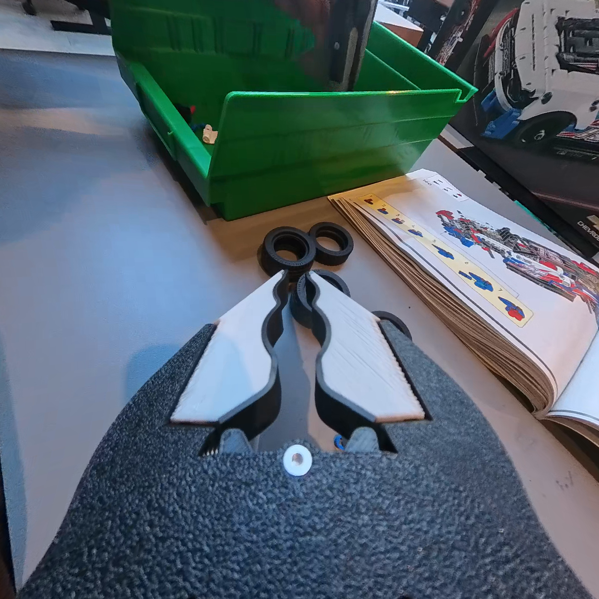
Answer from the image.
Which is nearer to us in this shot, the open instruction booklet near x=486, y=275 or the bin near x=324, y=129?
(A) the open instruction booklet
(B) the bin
B
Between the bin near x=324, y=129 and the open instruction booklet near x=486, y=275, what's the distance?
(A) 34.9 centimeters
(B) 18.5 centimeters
B
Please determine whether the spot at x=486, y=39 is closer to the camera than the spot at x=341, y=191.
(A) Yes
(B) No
B
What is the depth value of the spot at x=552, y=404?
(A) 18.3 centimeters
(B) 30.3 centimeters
A
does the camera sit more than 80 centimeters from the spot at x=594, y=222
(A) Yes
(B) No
B
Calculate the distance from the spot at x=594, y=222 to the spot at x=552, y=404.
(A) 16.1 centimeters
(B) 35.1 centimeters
B
